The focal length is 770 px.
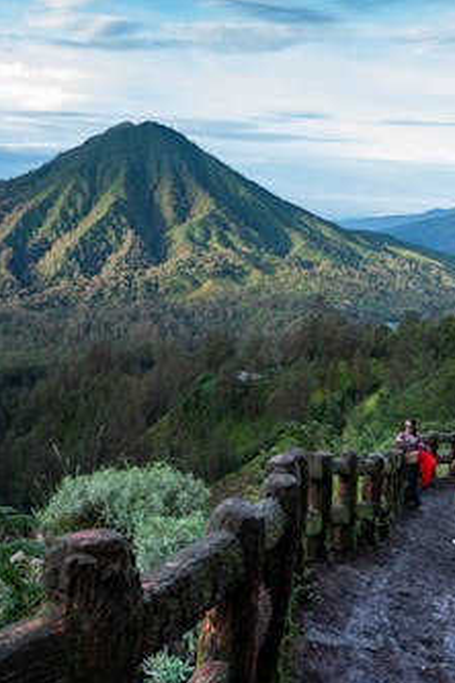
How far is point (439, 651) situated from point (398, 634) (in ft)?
1.20

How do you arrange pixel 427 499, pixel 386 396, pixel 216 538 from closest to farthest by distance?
pixel 216 538
pixel 427 499
pixel 386 396

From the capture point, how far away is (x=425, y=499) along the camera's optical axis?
17.4 m

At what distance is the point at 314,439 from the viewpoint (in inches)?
908

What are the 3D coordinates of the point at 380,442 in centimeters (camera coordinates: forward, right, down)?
(2477, 467, 303)

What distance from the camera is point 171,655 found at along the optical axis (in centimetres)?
512

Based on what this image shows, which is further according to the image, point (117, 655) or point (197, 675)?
point (197, 675)

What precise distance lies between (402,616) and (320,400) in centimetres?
4931

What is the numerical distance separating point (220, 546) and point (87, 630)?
136 cm

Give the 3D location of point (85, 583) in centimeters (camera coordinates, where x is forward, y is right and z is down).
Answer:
(246, -44, 74)

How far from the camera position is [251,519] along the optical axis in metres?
4.08

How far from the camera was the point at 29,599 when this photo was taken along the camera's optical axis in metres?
4.69

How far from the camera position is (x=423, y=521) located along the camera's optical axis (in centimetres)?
1426

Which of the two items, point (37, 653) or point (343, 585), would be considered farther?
point (343, 585)

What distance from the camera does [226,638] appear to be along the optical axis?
416 centimetres

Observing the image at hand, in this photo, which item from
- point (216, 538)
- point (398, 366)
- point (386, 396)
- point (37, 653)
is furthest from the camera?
point (398, 366)

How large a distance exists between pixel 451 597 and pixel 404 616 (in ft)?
4.38

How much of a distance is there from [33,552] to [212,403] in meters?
69.2

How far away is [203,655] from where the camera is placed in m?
4.22

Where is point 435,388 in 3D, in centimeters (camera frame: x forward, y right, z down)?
(3326, 860, 186)

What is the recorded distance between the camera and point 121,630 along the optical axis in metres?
2.58

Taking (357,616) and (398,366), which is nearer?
(357,616)

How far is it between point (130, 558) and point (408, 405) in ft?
104
